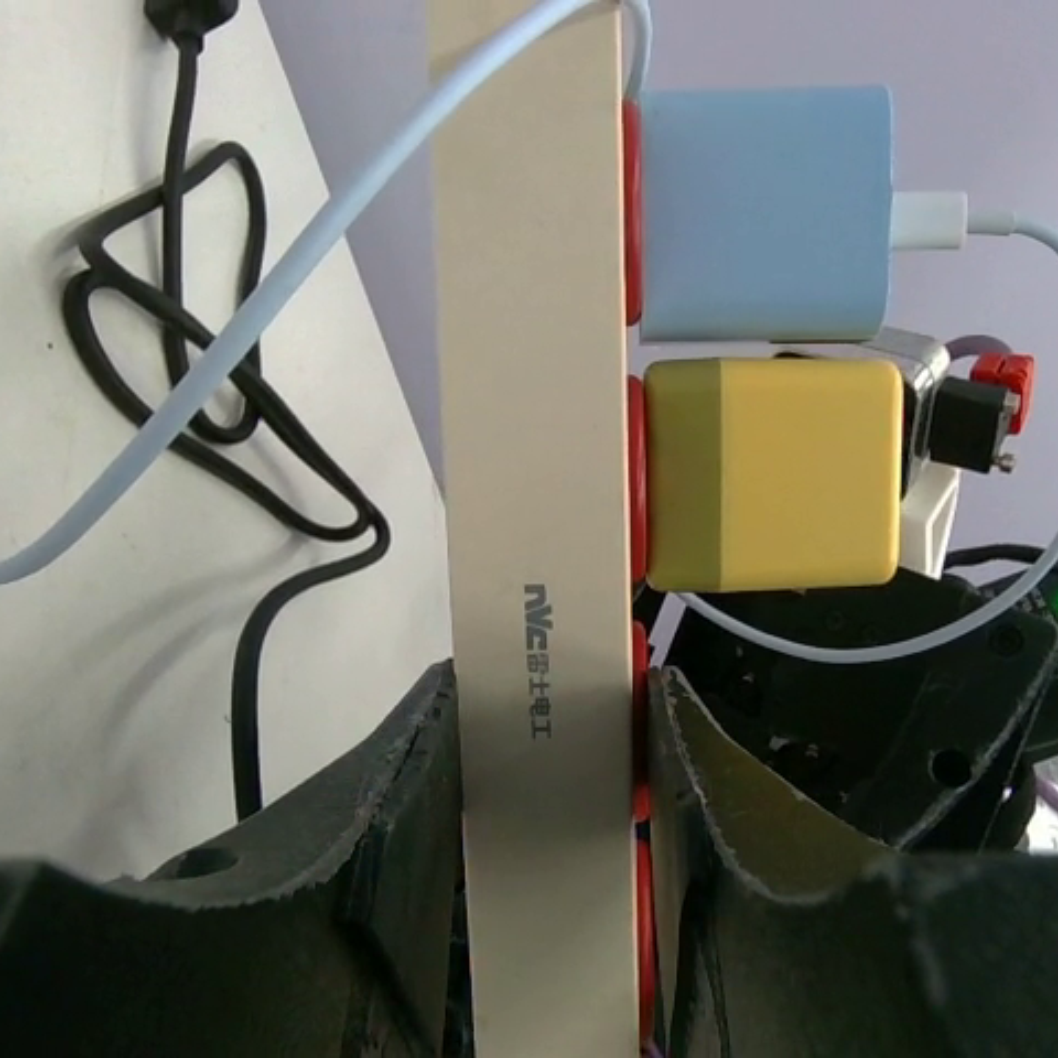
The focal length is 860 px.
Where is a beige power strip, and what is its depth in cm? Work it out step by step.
Position in the image: (525, 159)
Edges: (451, 534), (627, 531)
Apparent size = sqrt((627 - 451)^2 + (534 - 531)^2) = 176 px
True size: about 2.7 cm
Depth = focal length * true size / apparent size = 860 * 2.7 / 176 = 13.2 cm
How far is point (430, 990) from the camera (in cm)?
10.7
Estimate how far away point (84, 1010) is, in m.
0.041
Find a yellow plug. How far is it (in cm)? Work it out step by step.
Position in the image: (770, 452)
Edges: (649, 476), (898, 476)
Apparent size = 898 - 649 = 249 px
True size: about 4.1 cm
Depth = focal length * true size / apparent size = 860 * 4.1 / 249 = 14.2 cm
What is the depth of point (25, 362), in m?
0.252
